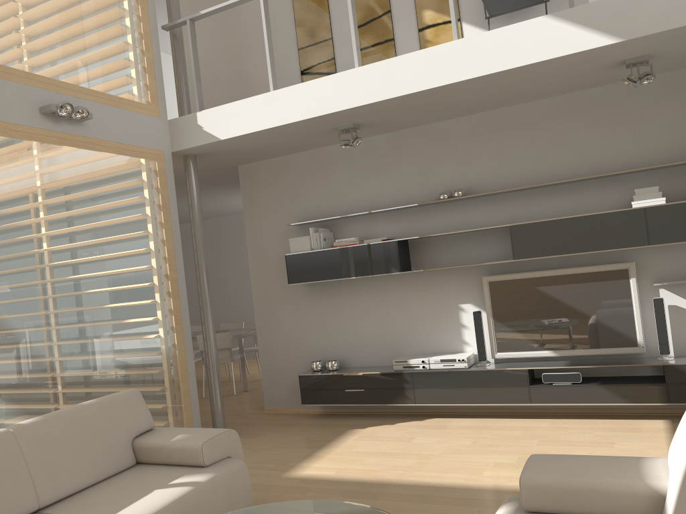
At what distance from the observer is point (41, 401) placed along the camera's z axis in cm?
404

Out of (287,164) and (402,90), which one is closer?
(402,90)

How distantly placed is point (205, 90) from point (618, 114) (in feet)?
14.0

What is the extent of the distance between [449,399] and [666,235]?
2188 millimetres

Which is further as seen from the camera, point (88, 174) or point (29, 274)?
point (88, 174)

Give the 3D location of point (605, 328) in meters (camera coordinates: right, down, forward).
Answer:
(2.14, 0.59, 4.85)

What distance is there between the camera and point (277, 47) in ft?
20.4

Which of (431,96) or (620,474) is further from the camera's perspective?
(431,96)

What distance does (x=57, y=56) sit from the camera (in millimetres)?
4469

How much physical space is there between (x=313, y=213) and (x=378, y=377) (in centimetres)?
179

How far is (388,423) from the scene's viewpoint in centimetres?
543

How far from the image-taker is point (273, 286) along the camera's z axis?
6340 millimetres

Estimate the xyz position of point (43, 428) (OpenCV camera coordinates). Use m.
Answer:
(-1.58, 0.91, 3.13)

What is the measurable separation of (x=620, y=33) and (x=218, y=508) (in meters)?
3.76

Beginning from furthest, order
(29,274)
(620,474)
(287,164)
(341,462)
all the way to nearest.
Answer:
(287,164), (341,462), (29,274), (620,474)

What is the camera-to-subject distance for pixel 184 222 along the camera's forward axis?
11.5m

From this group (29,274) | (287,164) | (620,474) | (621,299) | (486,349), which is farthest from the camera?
(287,164)

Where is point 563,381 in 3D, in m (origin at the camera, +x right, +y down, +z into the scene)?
(1.79, 1.01, 4.82)

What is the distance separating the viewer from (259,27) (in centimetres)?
631

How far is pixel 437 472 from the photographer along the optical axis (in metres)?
4.03

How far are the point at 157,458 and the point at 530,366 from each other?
305 centimetres

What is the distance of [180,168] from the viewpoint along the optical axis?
6296 millimetres

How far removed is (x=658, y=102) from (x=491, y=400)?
277 centimetres
